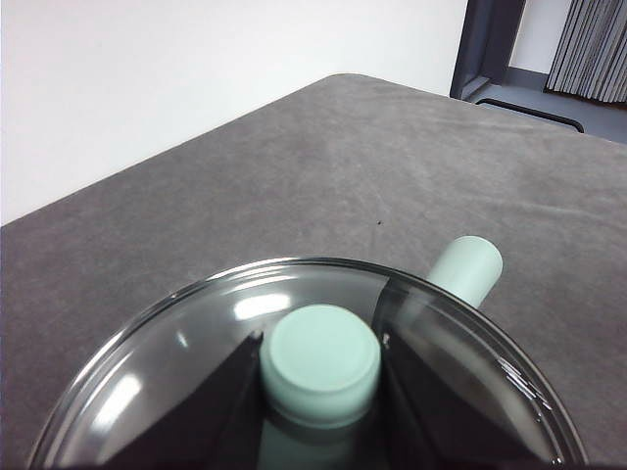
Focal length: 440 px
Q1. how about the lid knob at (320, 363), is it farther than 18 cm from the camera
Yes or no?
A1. No

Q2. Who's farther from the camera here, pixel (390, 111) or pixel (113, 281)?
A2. pixel (390, 111)

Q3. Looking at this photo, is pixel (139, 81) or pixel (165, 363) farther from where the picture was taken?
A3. pixel (139, 81)

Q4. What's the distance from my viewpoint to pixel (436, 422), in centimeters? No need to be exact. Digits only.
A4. 8

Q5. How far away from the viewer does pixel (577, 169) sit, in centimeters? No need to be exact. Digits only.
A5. 56

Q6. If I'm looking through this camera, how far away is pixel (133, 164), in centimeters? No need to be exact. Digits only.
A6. 53

